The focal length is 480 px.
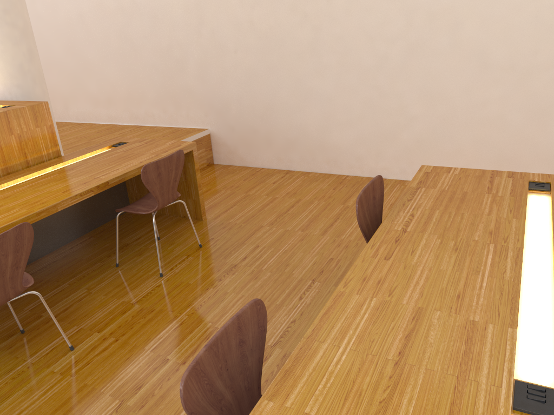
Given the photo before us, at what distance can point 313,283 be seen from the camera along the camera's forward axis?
270 cm

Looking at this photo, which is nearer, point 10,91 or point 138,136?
point 10,91

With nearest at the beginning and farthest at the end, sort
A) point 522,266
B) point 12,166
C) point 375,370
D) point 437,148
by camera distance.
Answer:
point 375,370 < point 522,266 < point 12,166 < point 437,148

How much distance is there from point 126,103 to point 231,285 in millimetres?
3295

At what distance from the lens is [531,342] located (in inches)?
49.6

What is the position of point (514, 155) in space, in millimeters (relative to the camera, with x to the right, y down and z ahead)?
(1825, -398, 3691)

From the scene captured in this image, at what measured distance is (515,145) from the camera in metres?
3.66

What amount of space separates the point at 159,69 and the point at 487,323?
4.37 metres

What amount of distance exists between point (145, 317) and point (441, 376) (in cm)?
176

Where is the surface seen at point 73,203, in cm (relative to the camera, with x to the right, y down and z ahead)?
(-109, -2, 257)

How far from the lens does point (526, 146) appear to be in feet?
11.9

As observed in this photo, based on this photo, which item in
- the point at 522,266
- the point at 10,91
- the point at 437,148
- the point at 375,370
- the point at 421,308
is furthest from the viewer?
the point at 437,148

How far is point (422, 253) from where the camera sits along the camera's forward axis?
1698mm

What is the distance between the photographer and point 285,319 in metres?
2.41

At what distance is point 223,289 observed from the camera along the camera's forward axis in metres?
2.72

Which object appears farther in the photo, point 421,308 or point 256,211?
point 256,211

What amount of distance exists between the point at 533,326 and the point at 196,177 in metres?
2.62

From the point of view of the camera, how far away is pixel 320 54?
409cm

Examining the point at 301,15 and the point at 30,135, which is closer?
the point at 30,135

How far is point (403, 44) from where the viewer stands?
12.3 ft

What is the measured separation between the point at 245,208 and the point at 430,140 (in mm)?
1613

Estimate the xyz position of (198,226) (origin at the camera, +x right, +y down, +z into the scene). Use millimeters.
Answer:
(-583, 142, 3555)

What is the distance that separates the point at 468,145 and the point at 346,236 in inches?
54.8
